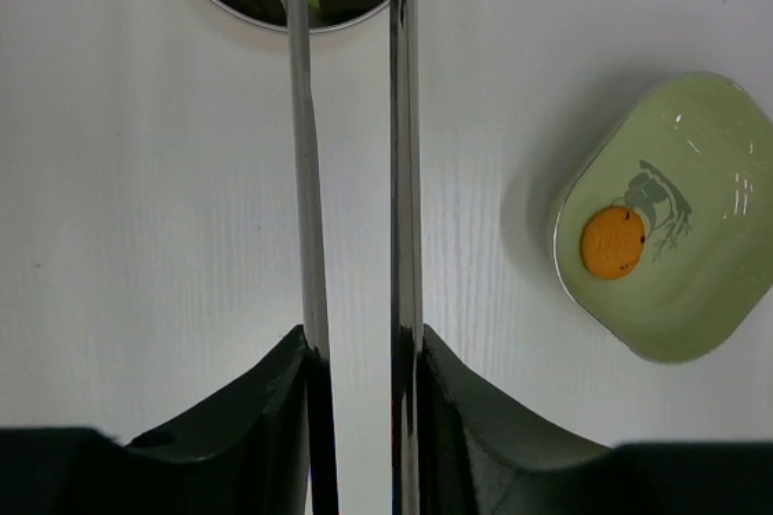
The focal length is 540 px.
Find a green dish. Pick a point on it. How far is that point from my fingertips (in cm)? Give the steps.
Where the fingertips would meet: pixel (362, 338), depth ~ 14.9 cm
Green dish: pixel (697, 158), depth ~ 31.9 cm
Ahead = object depth - fingertip depth = 31.9 - 14.9 = 17.0 cm
Right of the fingertips ~ 20.2 cm
Down from the fingertips ~ -8.5 cm
Distance = sqrt(ahead**2 + right**2 + down**2) = sqrt(17.0**2 + 20.2**2 + (-8.5)**2) = 27.7 cm
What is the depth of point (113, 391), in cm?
29.3
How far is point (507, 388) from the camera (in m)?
0.34
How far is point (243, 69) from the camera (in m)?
0.27
